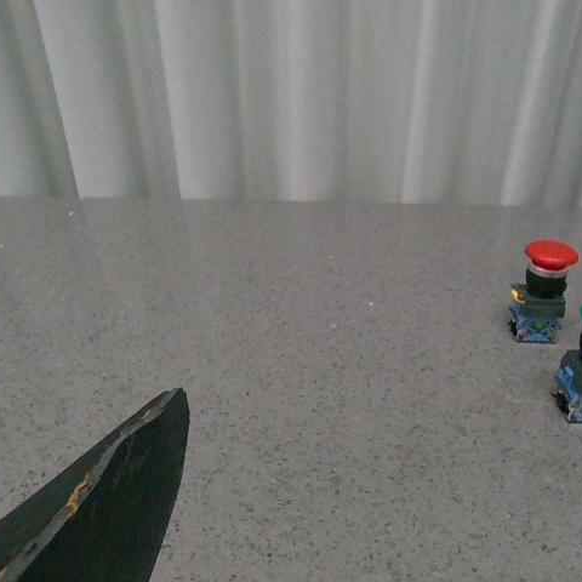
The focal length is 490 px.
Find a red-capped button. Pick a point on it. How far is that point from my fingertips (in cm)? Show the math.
Where the fingertips would meet: at (377, 400), depth: about 10.2 cm
Red-capped button: at (552, 255), depth: about 35.3 cm
Forward = object depth - fingertip depth = 35.3 - 10.2 = 25.1 cm
Right of the fingertips: about 15.0 cm
Down from the fingertips: about -5.3 cm
Total distance = sqrt(forward^2 + right^2 + down^2) = sqrt(25.1^2 + 15.0^2 + (-5.3)^2) = 29.7 cm
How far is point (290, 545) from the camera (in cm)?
23.5
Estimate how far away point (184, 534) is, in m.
0.240
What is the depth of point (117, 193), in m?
0.708
